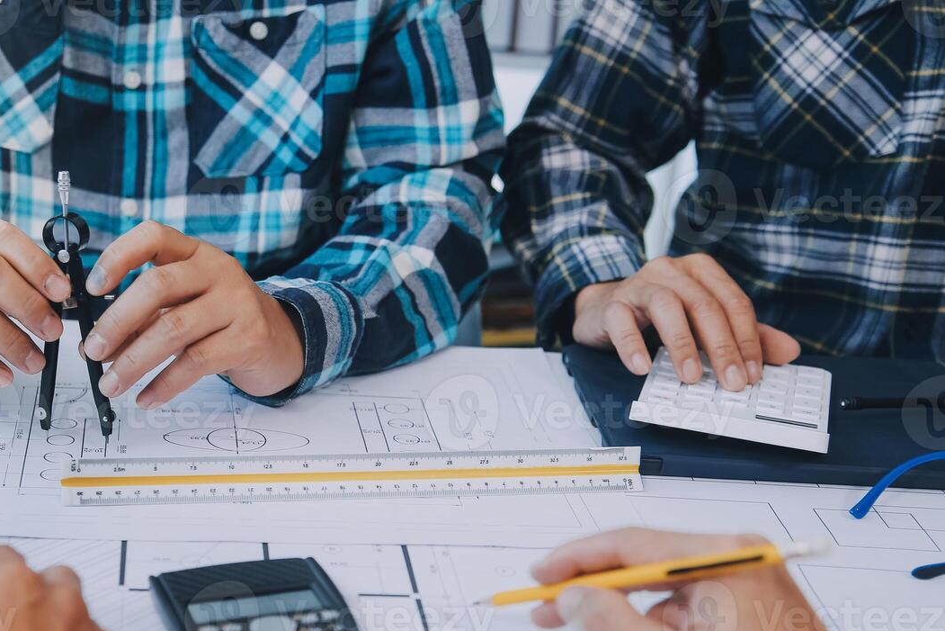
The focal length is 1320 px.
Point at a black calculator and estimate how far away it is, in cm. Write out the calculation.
Pixel: (256, 619)
Endpoints: (156, 606), (357, 630)
Span in pixels = sqrt((357 - 156)**2 + (630 - 606)**2) = 202 px
Real span ~ 9.2 cm
Depth = focal length * real span / span in pixels = 1320 * 9.2 / 202 = 60.1 cm
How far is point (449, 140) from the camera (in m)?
0.960
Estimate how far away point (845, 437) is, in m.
0.783
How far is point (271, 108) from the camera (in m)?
0.962
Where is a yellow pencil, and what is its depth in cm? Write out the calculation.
Pixel: (668, 572)
Endpoints: (477, 600), (824, 545)
Span in pixels = sqrt((824 - 477)**2 + (600 - 545)**2) = 351 px
Real span ~ 15.0 cm
Depth = focal length * real span / span in pixels = 1320 * 15.0 / 351 = 56.4 cm
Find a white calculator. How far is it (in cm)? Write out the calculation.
Pixel: (742, 410)
Endpoints: (638, 397), (829, 413)
Span in pixels = sqrt((829 - 638)**2 + (413 - 397)**2) = 192 px
Real span ~ 11.3 cm
Depth = focal length * real span / span in pixels = 1320 * 11.3 / 192 = 77.7 cm
